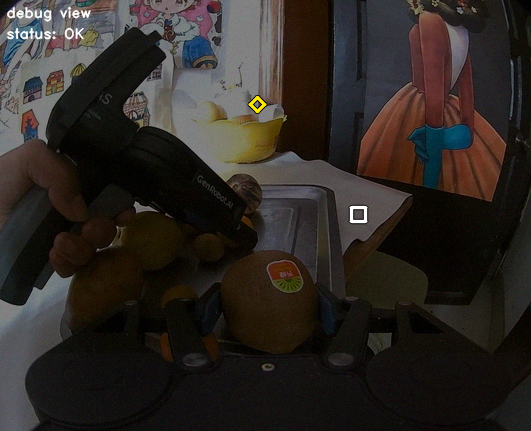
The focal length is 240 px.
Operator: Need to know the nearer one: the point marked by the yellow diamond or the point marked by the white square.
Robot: point marked by the white square
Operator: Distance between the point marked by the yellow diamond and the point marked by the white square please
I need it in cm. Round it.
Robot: 43
